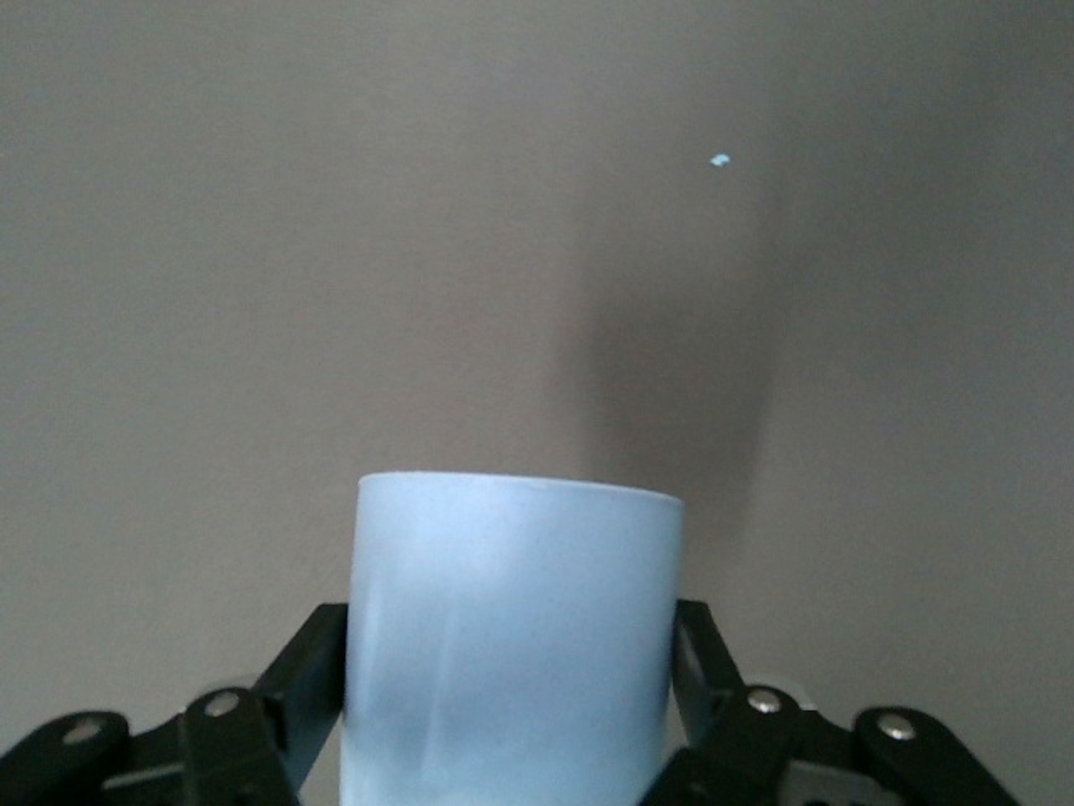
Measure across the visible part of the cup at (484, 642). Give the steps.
True size: about 6.9 cm
Opposite edges: (347, 636), (669, 652)
Apparent size = sqrt((669 - 347)^2 + (652 - 636)^2) = 322 px
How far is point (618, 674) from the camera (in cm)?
12.9
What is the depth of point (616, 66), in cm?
28.3
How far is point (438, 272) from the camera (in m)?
0.291
